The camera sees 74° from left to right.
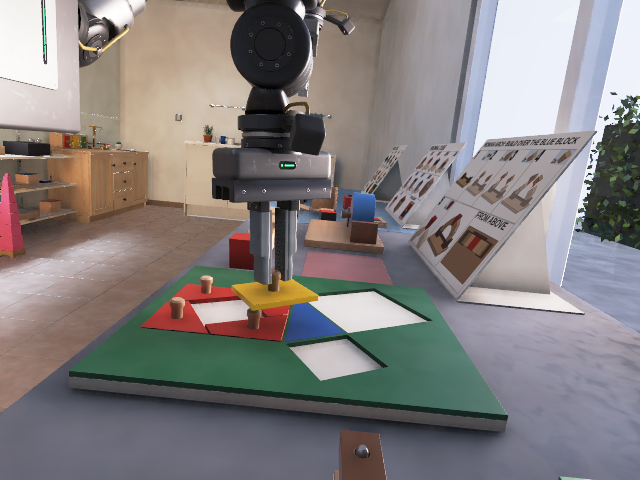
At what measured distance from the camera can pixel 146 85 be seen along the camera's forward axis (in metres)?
5.507

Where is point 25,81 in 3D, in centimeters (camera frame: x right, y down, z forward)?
(-39.7, -21.3, 57.2)

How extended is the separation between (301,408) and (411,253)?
0.654 metres

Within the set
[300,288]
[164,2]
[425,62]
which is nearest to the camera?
[300,288]

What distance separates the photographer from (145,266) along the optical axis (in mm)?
3102

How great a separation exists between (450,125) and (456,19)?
1.546 ft

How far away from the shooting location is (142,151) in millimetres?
5479

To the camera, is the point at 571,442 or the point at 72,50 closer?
the point at 571,442

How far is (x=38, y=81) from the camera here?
598mm

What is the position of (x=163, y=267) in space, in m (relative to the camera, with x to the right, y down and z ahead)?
(-1.150, 0.202, 3.119)

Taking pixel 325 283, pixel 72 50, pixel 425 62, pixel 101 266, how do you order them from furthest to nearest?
pixel 101 266, pixel 425 62, pixel 72 50, pixel 325 283

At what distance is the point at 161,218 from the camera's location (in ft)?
16.259

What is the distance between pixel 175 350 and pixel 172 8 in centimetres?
601.9

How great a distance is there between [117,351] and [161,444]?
0.114 metres

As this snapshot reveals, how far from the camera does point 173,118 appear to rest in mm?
5582

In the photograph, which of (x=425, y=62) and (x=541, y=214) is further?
(x=425, y=62)

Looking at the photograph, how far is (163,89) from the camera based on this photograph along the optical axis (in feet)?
18.081

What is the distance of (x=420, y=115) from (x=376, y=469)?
92.81 inches

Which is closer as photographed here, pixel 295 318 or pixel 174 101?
pixel 295 318

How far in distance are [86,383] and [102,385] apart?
13mm

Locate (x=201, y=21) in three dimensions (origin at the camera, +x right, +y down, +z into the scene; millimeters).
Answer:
(-1488, -2744, 5331)

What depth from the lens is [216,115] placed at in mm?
5558

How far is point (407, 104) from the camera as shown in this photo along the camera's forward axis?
282.2 cm
